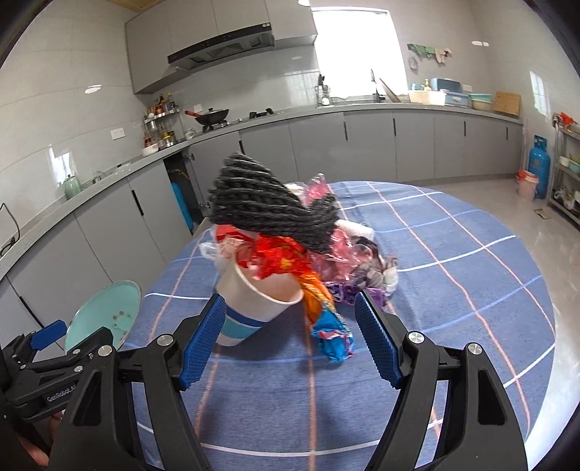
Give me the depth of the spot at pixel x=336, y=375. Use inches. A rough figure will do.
6 in.
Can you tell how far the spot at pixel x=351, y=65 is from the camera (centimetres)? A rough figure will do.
167 cm.
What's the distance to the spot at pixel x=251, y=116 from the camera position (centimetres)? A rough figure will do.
165 cm.
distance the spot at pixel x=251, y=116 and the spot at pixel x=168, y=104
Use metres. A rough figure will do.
0.95 m.
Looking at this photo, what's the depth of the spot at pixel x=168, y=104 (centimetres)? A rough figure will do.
171 cm.
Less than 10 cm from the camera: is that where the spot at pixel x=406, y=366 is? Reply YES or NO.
YES.
